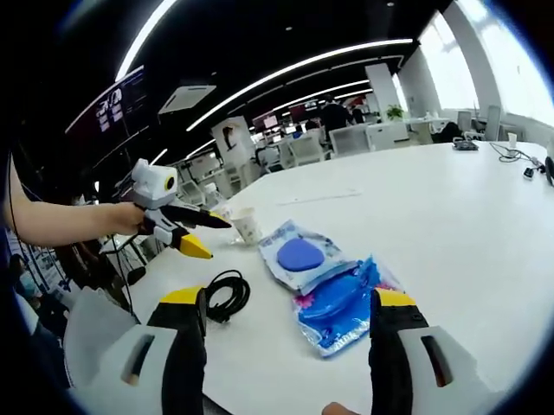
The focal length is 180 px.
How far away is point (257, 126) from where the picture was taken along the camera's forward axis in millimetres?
3594

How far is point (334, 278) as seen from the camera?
26.0cm

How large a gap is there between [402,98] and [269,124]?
14.621ft

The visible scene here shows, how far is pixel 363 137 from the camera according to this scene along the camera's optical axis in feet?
5.754

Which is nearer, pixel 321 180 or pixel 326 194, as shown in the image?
pixel 326 194

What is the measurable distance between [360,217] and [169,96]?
3.459 metres

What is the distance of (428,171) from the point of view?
1.575ft

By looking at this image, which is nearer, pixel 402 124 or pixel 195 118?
pixel 402 124

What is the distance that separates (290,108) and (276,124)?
1.522ft

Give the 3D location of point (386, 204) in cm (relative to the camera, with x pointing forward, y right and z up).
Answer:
(40.6, 25.1, 1.7)

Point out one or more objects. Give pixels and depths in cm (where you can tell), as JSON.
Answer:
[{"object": "cable coil", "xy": [227, 296]}, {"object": "blue packet", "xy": [338, 302], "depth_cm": 19.7}]

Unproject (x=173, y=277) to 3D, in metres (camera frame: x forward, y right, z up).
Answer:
(0.427, -0.321, -0.189)

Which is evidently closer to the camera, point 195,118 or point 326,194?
point 326,194

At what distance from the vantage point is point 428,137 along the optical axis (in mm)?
2343

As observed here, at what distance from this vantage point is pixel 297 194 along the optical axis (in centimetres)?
69.5

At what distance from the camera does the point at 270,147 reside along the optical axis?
3.460 metres

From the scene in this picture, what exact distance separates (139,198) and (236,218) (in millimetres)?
268

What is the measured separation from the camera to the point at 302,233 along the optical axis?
40.7 cm
